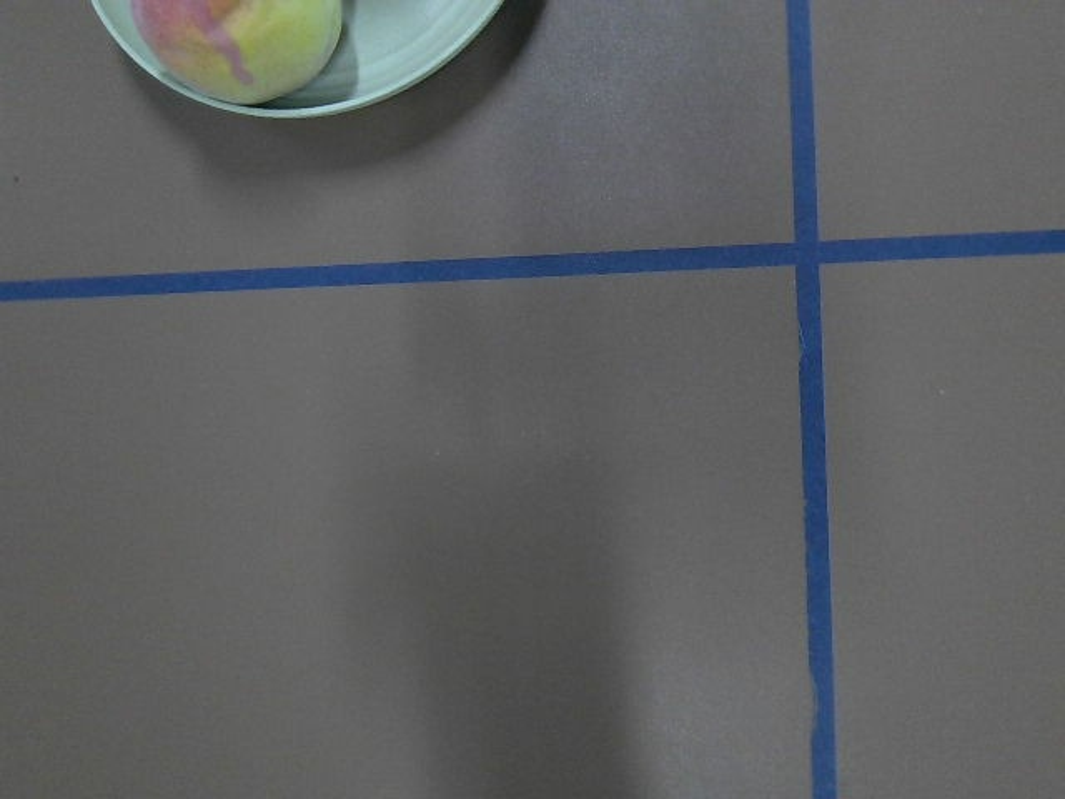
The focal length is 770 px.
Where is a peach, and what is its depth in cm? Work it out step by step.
Location: (240, 42)
Edges: (153, 53), (331, 53)
Size in the image = 331 - 153 = 178 px
Real size: about 7.1 cm
Distance from the camera = focal length * real size / size in the image = 770 * 7.1 / 178 = 30.7 cm
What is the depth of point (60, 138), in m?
0.384
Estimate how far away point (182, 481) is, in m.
0.369
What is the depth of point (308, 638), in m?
0.359
